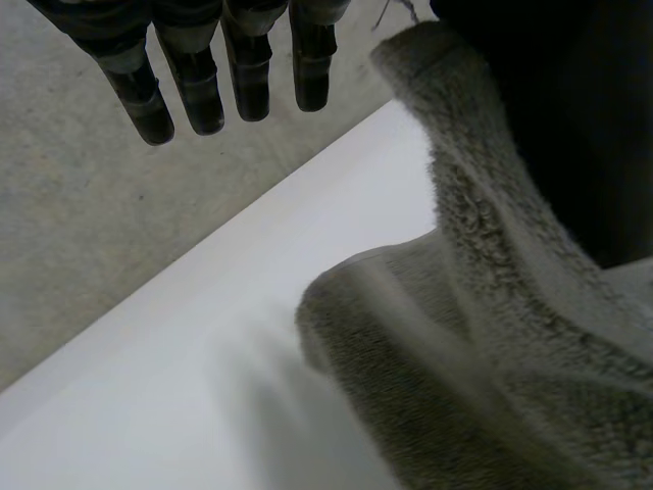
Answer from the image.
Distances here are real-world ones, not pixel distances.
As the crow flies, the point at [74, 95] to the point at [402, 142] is 417 mm.
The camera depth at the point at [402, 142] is 524 mm.
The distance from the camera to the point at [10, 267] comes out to 495 mm.
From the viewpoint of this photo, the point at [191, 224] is 597 mm away.
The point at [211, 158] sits 594 mm from the camera.
